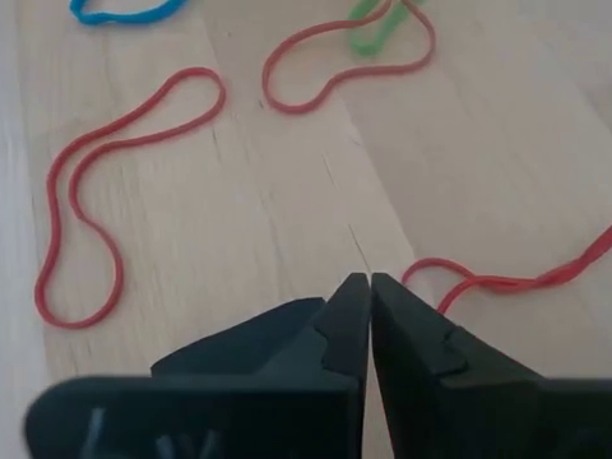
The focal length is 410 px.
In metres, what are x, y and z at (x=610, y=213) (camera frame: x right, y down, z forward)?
(0.114, -0.006, 0.147)

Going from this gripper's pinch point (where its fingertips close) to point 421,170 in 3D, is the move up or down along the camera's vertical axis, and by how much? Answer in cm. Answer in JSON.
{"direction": "up", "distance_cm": 4.2}

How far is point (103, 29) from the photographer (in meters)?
0.218

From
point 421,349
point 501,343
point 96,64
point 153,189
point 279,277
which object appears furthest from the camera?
point 96,64

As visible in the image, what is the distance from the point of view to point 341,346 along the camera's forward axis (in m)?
0.067

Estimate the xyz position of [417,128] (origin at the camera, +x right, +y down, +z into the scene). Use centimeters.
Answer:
(4.7, -4.3, 17.2)

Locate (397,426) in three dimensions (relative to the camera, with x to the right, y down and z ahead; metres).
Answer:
(0.019, 0.041, 0.084)

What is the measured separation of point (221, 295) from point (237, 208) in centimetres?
3.6

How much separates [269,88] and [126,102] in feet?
0.223

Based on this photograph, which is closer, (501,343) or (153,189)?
(501,343)

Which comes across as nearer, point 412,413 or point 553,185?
point 412,413

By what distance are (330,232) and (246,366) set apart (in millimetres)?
58

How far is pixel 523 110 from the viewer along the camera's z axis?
168 millimetres

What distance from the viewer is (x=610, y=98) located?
16.4 centimetres

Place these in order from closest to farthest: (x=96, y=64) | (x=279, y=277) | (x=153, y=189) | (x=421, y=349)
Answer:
1. (x=421, y=349)
2. (x=279, y=277)
3. (x=153, y=189)
4. (x=96, y=64)

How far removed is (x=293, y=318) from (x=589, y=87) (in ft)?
0.512

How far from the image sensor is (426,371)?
2.56 inches

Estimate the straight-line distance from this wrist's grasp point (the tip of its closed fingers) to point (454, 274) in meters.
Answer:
0.053

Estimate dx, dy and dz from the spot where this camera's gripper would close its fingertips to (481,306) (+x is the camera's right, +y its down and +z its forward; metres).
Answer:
(0.044, 0.008, 0.033)

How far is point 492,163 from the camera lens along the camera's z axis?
0.161 metres

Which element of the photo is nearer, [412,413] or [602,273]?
[412,413]

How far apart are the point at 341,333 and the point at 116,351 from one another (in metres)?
0.116

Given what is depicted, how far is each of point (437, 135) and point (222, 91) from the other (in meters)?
0.099

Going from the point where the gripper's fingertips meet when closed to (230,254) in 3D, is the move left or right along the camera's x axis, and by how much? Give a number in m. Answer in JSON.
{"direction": "left", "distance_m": 0.046}

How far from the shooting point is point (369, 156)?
6.70 inches

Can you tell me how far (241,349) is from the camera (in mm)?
137

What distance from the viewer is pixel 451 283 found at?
14.6cm
